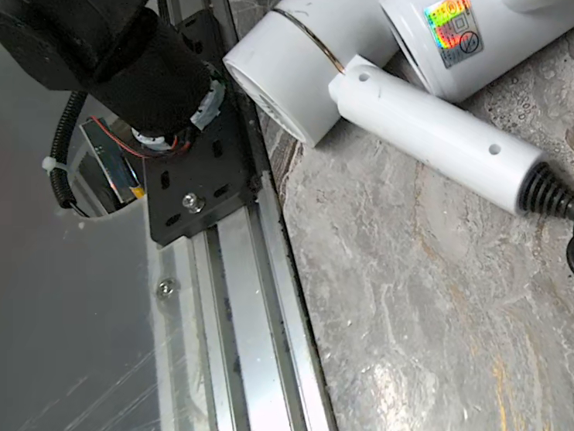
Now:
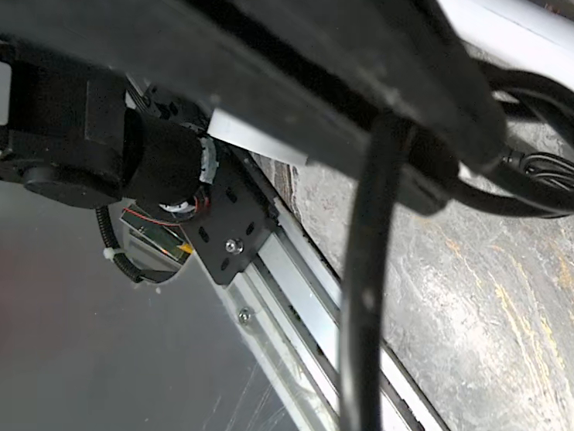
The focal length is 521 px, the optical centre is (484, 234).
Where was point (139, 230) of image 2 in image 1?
[96, 149]
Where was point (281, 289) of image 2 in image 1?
[225, 274]
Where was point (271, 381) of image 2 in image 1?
[159, 381]
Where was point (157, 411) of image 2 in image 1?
[2, 367]
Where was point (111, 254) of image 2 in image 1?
[51, 166]
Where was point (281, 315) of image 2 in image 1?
[210, 303]
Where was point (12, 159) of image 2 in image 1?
out of view
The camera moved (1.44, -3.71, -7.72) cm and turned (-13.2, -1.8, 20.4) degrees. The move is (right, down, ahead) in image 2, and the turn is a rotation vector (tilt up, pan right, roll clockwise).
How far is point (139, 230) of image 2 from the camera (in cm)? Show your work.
In image 1: (96, 149)
Lens distortion: small, but non-square pixels can throw off triangulation
Estimated depth ≈ 42.9 cm
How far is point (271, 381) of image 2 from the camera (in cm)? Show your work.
In image 1: (159, 381)
Lens distortion: small, but non-square pixels can throw off triangulation
Estimated depth ≈ 37.8 cm
